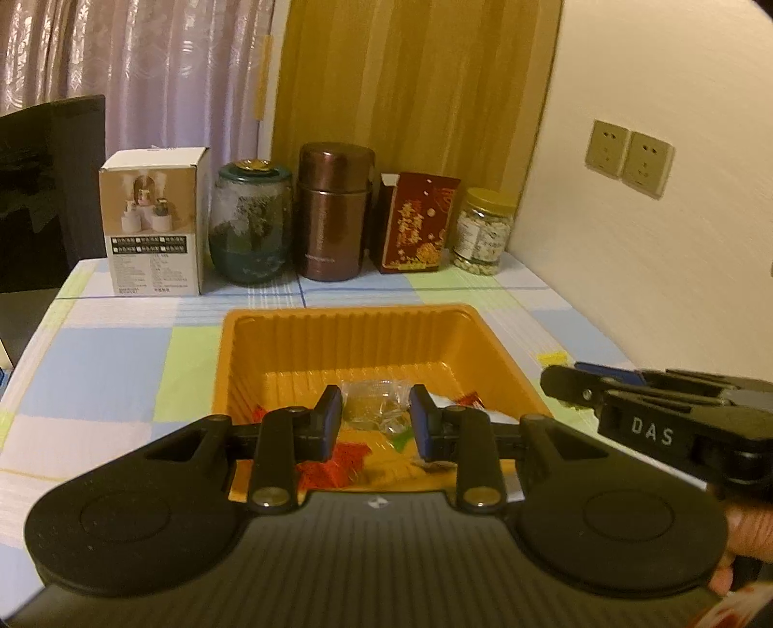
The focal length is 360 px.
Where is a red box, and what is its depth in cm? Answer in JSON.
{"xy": [416, 222], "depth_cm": 54.6}
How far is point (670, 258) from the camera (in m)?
0.400
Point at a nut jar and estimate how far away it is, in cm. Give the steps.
Pixel: (483, 232)
Endpoints: (456, 224), (507, 240)
Apparent size = √((507 − 456)² + (240 − 224)²) = 53 px
Physical size ≈ 9.5 cm
Distance from the camera = focal length × physical size ÷ apparent size = 360 × 9.5 ÷ 53 = 64.5 cm
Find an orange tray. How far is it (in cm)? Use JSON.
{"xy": [338, 334], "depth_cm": 37.0}
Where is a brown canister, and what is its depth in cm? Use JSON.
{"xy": [334, 213], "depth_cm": 49.1}
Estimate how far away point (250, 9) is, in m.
0.891
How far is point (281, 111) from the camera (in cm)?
47.2
